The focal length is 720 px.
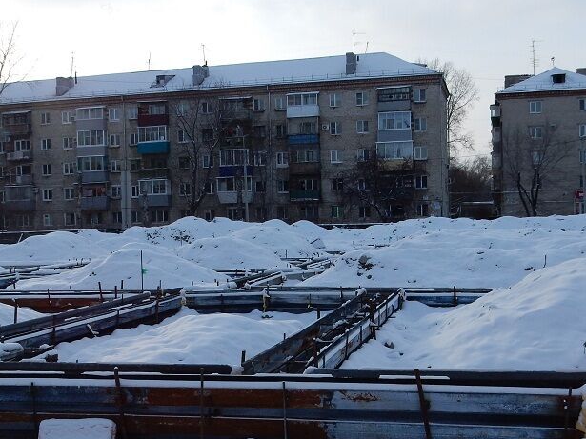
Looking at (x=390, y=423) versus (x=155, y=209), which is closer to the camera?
(x=390, y=423)

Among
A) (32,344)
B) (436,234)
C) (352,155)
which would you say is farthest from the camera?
(352,155)

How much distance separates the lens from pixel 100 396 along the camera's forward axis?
6.70 metres

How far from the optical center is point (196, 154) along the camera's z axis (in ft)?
173

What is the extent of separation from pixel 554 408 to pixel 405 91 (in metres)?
48.5

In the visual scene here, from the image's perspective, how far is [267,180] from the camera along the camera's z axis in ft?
183

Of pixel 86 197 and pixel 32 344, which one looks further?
pixel 86 197

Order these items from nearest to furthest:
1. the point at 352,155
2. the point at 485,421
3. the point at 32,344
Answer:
1. the point at 485,421
2. the point at 32,344
3. the point at 352,155

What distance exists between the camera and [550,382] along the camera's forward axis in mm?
6919

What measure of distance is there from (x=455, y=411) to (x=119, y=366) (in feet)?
11.3

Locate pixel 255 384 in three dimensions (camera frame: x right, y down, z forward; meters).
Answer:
(-0.33, 1.49, 6.49)

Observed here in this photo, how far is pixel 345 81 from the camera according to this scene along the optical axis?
53.9 m

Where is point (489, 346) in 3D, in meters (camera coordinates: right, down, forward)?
(2.68, 1.73, 9.82)

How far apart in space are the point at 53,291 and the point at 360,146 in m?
38.9

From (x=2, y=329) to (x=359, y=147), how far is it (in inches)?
1758

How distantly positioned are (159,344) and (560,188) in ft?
163

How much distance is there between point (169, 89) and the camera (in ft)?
189

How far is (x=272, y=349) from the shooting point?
9142 millimetres

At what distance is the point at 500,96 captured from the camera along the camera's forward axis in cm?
5670

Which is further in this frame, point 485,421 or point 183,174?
point 183,174

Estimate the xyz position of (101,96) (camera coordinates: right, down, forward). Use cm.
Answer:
(-1544, -991, 5860)

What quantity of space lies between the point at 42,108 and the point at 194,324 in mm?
52997

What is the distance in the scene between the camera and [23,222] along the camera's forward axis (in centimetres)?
6028
